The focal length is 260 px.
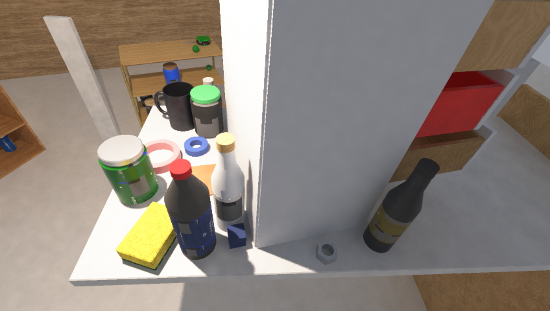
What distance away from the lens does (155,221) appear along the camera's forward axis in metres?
0.510

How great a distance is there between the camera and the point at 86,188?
171.7cm

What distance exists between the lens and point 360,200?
50.5 centimetres

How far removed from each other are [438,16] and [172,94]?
2.213ft

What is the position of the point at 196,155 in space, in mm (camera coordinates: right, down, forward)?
(-208, -1, 694)

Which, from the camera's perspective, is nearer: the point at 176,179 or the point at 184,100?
the point at 176,179

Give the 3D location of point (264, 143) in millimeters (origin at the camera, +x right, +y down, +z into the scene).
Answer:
(-13, -15, 334)

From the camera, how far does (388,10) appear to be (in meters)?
0.256

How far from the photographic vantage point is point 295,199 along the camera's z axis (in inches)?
17.38

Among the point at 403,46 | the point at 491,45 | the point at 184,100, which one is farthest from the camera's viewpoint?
the point at 184,100

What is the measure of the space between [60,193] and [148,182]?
157.8cm

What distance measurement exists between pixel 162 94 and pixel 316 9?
60.7cm

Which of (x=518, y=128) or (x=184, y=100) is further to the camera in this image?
(x=518, y=128)

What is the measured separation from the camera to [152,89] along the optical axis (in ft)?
5.167

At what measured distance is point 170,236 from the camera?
1.643 feet

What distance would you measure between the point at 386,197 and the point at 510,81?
0.256 meters

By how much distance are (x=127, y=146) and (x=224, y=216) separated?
0.236 metres

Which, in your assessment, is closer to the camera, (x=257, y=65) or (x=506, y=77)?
(x=257, y=65)

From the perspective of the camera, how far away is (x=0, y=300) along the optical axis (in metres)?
1.229

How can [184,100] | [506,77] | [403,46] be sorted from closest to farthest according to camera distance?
[403,46], [506,77], [184,100]

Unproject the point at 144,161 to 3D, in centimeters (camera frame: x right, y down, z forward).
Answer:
(-26.2, 1.1, 52.6)

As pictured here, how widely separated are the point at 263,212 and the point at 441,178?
21.47 inches

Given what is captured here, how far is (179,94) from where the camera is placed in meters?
0.771
